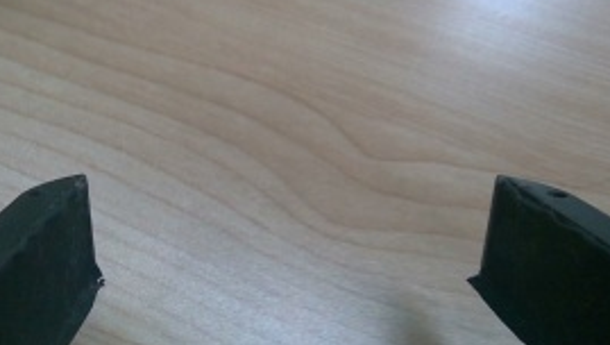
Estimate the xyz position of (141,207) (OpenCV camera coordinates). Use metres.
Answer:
(-0.044, 0.010, 0.129)

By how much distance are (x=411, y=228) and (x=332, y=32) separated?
7.9 centimetres

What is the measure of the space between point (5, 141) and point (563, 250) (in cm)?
14.0

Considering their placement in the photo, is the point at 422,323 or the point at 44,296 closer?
the point at 44,296

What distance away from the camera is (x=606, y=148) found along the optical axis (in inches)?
6.41

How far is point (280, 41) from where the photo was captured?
0.172m

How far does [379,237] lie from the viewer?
13.5 cm

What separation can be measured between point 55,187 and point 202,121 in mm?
69

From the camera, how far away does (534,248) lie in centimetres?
8.6

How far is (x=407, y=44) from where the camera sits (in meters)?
0.179

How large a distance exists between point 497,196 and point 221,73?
9.8 cm

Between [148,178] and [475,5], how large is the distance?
0.459 ft

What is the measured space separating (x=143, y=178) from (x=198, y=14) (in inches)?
2.83

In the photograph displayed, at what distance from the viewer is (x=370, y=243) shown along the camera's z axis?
0.133m

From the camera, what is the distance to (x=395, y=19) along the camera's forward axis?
0.611 feet

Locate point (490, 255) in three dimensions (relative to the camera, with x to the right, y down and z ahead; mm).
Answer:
(34, 16, 97)

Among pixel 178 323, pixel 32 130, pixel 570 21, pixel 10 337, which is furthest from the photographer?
pixel 570 21

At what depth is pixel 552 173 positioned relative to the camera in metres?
0.154

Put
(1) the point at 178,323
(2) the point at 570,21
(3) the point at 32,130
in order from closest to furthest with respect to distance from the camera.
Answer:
(1) the point at 178,323
(3) the point at 32,130
(2) the point at 570,21

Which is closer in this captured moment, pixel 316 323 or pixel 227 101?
pixel 316 323

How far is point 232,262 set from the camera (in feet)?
0.409

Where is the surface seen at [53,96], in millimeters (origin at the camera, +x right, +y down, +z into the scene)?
(-79, -24, 146)
